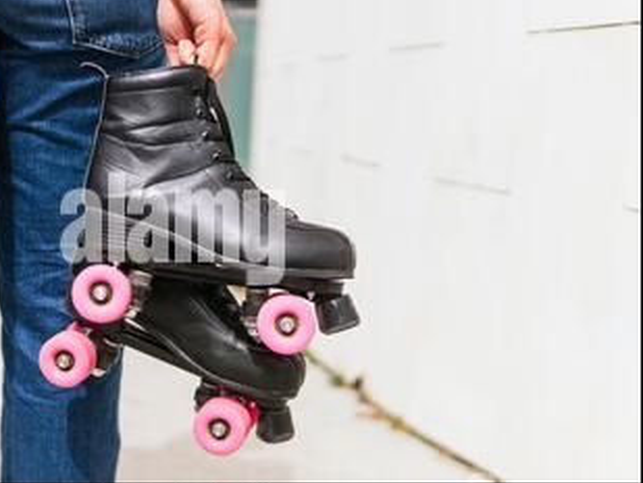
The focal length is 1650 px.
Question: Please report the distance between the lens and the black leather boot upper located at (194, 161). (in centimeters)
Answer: approximately 163.0 centimeters

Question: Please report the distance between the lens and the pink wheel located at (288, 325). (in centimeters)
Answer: approximately 161.1 centimeters

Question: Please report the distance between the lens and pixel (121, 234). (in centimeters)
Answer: approximately 162.3 centimeters

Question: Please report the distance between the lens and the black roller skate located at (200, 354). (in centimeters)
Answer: approximately 166.0 centimeters

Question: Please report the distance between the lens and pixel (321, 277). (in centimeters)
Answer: approximately 160.1 centimeters

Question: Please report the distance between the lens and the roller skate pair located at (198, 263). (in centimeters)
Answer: approximately 161.6 centimeters

